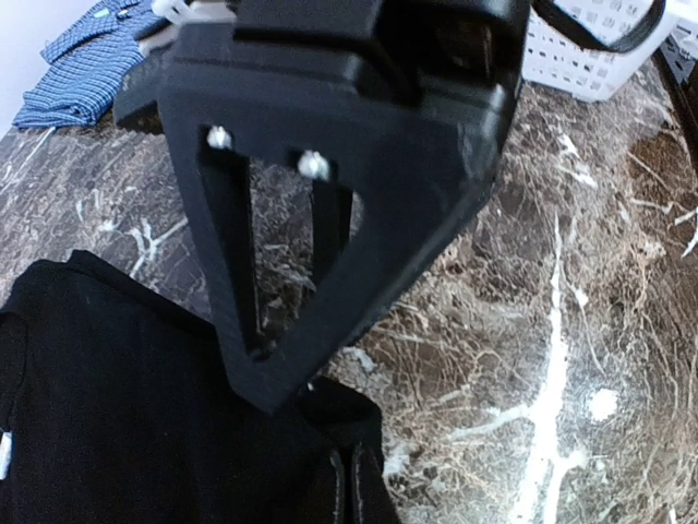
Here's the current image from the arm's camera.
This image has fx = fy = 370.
If I'm looking through this camera, how far away is the spot at (x=239, y=502)? A rough figure will do. Use a full sentence.

Looking through the camera, the spot at (x=239, y=502) is about 122 millimeters away.

i need the depth for the spot at (x=473, y=368)
A rough figure will do. Use a full sentence.

The spot at (x=473, y=368) lies at roughly 147 millimeters from the camera.

Which one is less deep in the scene, the spot at (x=554, y=483) or the spot at (x=240, y=188)? Use a full sentence.

Of the two, the spot at (x=554, y=483) and the spot at (x=240, y=188), the one nearest the camera is the spot at (x=240, y=188).

Give me the depth of the spot at (x=137, y=104). A rough figure will do. Use a full sentence.

The camera is separated from the spot at (x=137, y=104) by 112 millimeters.

Along the viewing direction, how far away is the spot at (x=305, y=370)? A rough figure will do. Use a full sentence.

From the lens, the spot at (x=305, y=370) is about 81 millimeters away.

Distance of the spot at (x=471, y=502) from the lens? A rough figure will do. Use a full sentence.

From the lens, the spot at (x=471, y=502) is about 121 millimeters away.

So how far is the spot at (x=240, y=188) from the spot at (x=305, y=370)? A rough figure will do. Use a full sentence.

Measured point to point, the spot at (x=240, y=188) and the spot at (x=305, y=370) are 43 millimeters apart.

How far apart, point to point, are the spot at (x=554, y=483) and the spot at (x=137, y=104)? A rough figure will do. Reply in plain English.

Straight-line distance, the spot at (x=554, y=483) to the spot at (x=137, y=104): 218 millimeters.

